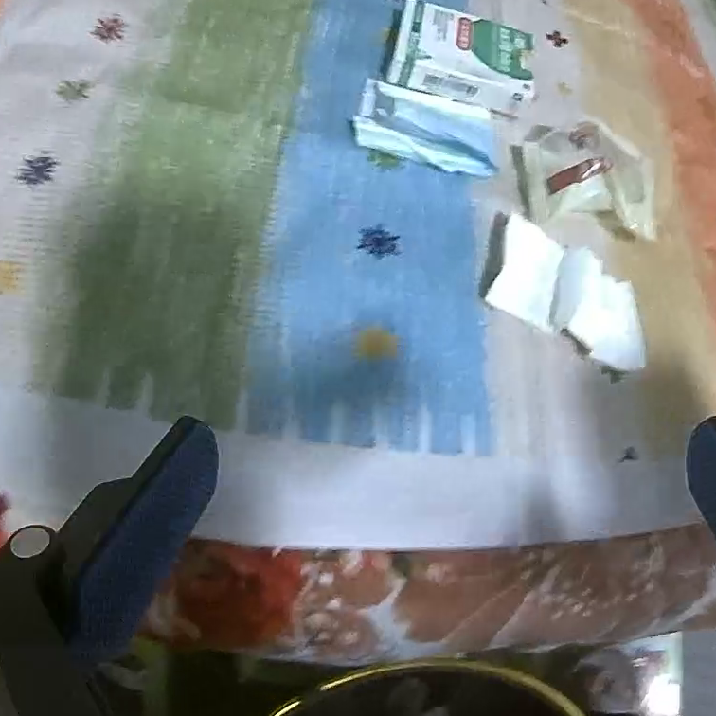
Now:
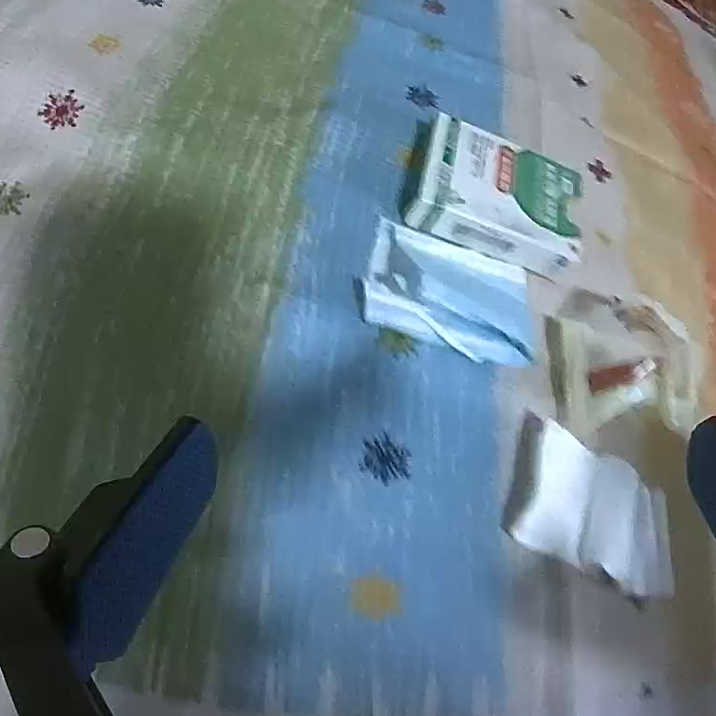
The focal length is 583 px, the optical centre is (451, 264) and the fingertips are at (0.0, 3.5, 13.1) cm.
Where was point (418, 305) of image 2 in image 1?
[400, 133]
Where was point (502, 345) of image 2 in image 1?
[470, 160]
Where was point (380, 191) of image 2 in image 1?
[366, 61]
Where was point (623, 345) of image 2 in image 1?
[576, 156]
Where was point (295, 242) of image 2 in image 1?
[300, 97]
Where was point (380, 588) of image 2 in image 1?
[378, 336]
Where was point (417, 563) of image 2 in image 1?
[408, 318]
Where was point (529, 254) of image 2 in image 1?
[491, 94]
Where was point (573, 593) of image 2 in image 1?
[547, 354]
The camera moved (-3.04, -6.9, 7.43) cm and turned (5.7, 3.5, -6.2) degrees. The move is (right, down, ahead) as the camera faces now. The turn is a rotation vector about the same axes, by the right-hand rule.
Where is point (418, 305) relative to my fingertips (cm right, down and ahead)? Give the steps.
Match in image 1: (400, 133)
Lens distortion: small
Without the rotation = (400, 133) rotated by (-5.7, -3.5, 6.2) degrees = (376, 185)
Disparity in y = 185 - 305 = -120 px
Pixels from centre = 185 - 264 = -79 px
Depth = (focal length × move down - pixels from centre × move ahead) / disparity = (583 × (-6.9) - (-79) × 7.43) / (-120) = (-4022.7 - (-586.97)) / (-120) = -3435.73 / (-120) = 28.6 cm
Right of the camera = (x - centre x) × depth / focal length = (418 - 451) × 28.6 / 583 = -1.6 cm
Down from the camera = (y - centre y) × depth / focal length = (305 - 264) × 28.6 / 583 = 2.0 cm
Offset = (right, down, depth) - fingertips = (-1.6, 2.0, 28.6) - (0.0, 3.5, 13.1) = (-1.6, -1.5, 15.5) cm
Would closing now pinch that exact spot? no
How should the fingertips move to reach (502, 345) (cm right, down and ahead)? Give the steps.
Match in image 1: (470, 160)
Lens distortion: small
Without the rotation = (470, 160) rotated by (-5.7, -3.5, 6.2) degrees = (442, 220)
Disparity in y = 220 - 345 = -125 px
Pixels from centre = 220 - 264 = -44 px
Depth = (focal length × move down - pixels from centre × move ahead) / disparity = (583 × (-6.9) - (-44) × 7.43) / (-125) = (-4022.7 - (-326.92)) / (-125) = -3695.78 / (-125) = 29.6 cm
Right of the camera = (x - centre x) × depth / focal length = (502 - 451) × 29.6 / 583 = 2.6 cm
Down from the camera = (y - centre y) × depth / focal length = (345 - 264) × 29.6 / 583 = 4.1 cm
Offset = (right, down, depth) - fingertips = (2.6, 4.1, 29.6) - (0.0, 3.5, 13.1) = (2.6, 0.6, 16.5) cm
Would closing now pinch that exact spot? no
